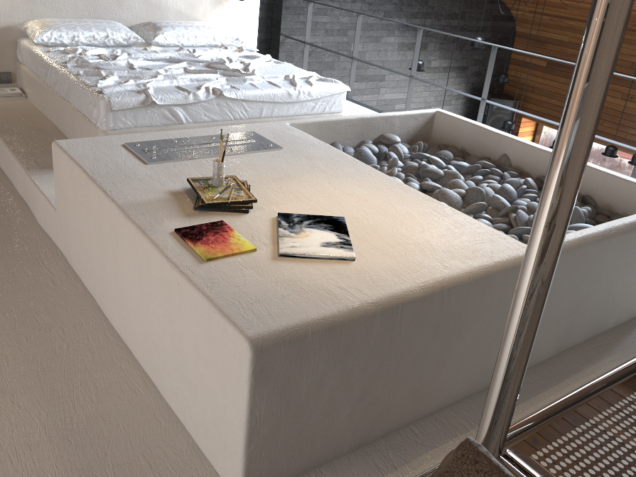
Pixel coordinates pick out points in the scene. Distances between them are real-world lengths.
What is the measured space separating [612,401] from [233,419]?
1383 mm

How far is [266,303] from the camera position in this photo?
185cm

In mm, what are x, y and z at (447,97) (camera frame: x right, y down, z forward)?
(2076, -2258, 10066)

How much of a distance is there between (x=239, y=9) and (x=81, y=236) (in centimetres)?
378

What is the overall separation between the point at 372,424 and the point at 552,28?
9216 millimetres

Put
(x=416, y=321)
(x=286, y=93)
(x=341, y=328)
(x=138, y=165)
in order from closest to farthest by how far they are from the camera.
(x=341, y=328), (x=416, y=321), (x=138, y=165), (x=286, y=93)

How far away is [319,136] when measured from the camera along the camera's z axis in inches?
151

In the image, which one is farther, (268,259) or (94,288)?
(94,288)

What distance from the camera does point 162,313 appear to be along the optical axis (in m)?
2.14

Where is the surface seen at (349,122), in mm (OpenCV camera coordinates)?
(200, -724, 3933)

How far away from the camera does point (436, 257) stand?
224 centimetres

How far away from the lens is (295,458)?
1.97 m

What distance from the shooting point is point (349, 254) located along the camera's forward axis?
216 centimetres

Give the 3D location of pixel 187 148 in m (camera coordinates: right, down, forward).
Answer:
(-0.62, -0.43, 3.02)

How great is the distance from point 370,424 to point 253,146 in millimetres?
1590

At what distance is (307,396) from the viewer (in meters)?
1.88

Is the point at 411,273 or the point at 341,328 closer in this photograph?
the point at 341,328

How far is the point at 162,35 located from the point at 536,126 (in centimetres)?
772

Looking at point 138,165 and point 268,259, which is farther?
point 138,165

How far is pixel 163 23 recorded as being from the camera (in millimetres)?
5272

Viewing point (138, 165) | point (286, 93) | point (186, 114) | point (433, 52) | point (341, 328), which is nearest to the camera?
point (341, 328)

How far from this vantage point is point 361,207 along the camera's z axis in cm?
260

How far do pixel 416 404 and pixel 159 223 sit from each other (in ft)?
3.71
